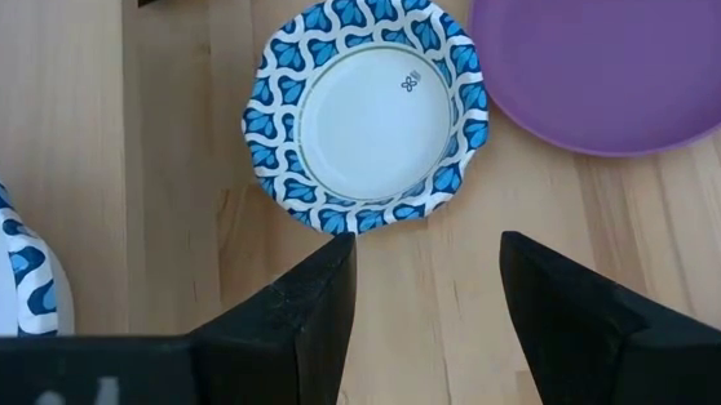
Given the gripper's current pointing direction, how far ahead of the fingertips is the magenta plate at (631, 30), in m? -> 0.217 metres
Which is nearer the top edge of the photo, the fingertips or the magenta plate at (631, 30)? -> the magenta plate at (631, 30)
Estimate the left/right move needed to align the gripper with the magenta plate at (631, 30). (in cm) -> right by 15.7 centimetres
